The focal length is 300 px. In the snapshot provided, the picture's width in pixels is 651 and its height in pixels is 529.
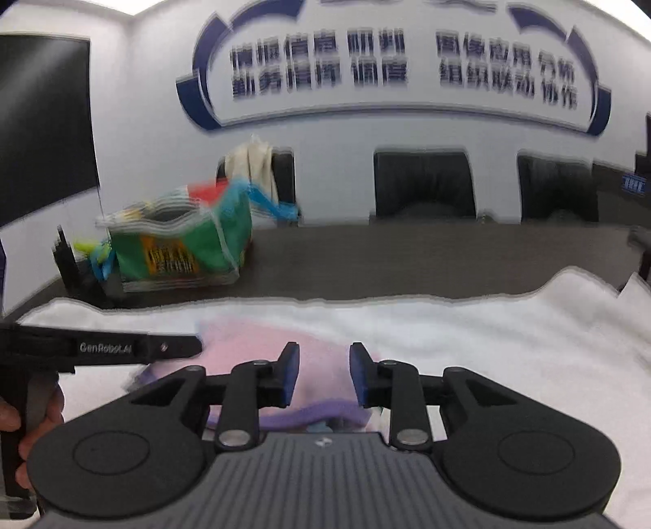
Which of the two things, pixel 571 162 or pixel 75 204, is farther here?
pixel 75 204

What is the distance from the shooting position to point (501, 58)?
63.60 inches

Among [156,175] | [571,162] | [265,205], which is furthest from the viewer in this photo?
[156,175]

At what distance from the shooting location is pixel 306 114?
81.18 inches

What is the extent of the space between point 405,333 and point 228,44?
2.606 m

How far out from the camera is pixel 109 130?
6.119ft

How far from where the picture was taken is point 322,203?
2344 millimetres

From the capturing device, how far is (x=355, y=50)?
1.792 metres

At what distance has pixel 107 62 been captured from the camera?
63.69 inches

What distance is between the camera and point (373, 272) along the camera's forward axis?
0.511 meters

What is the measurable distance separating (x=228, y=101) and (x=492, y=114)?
2089 mm

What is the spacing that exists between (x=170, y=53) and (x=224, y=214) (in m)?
2.572

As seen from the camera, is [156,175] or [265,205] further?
[156,175]

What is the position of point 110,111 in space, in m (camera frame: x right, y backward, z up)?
(-1.851, -1.822, 1.412)

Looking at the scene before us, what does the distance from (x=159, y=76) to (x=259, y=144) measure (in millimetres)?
1595

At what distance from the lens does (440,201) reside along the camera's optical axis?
1.248 metres

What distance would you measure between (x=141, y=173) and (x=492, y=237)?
9.191 ft

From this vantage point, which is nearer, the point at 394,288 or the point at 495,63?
the point at 394,288

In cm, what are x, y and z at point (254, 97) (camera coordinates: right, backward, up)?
(-55.9, -203.1, 139.7)

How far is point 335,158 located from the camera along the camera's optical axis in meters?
2.187

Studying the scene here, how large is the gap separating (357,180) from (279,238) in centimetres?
169.1

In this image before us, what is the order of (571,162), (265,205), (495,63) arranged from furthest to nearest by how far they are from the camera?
(495,63)
(571,162)
(265,205)

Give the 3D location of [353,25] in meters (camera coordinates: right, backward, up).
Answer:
(0.207, -1.692, 1.884)
